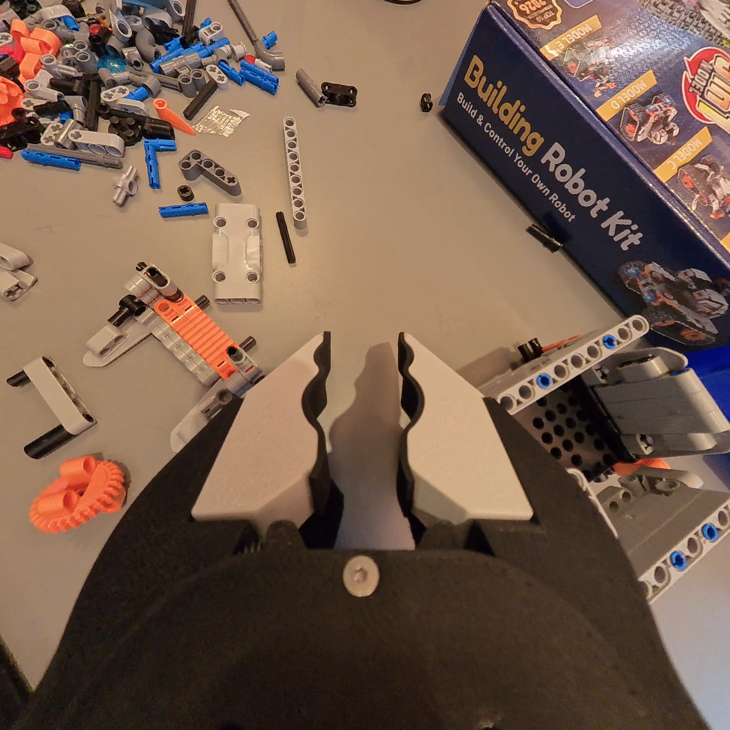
Q1. Tell which is farther away: the point at column 26, row 326 or the point at column 143, row 493.
A. the point at column 26, row 326 B. the point at column 143, row 493
A1. A

Q2. closest to cam between the point at column 375, row 230 and the point at column 491, row 488?
A. the point at column 375, row 230 B. the point at column 491, row 488
A2. B

Q3. What's the range from the camera to the point at column 432, row 219?
A. 9.7 centimeters B. 39.9 centimeters C. 4.8 centimeters D. 19.7 centimeters
A3. D

Q4. Is the camera more than 17 centimeters away from the point at column 456, row 380?
A. No B. Yes
A4. A

Q5. What distance separates the point at column 641, row 490 from the camera?
A. 8.9 centimeters B. 4.1 centimeters C. 6.1 centimeters D. 13.0 centimeters
A5. D

Q6. Any idea how far the point at column 432, row 219 is from the point at column 143, row 493?
A. 29.8 centimeters B. 20.0 centimeters C. 44.2 centimeters D. 13.5 centimeters
A6. B

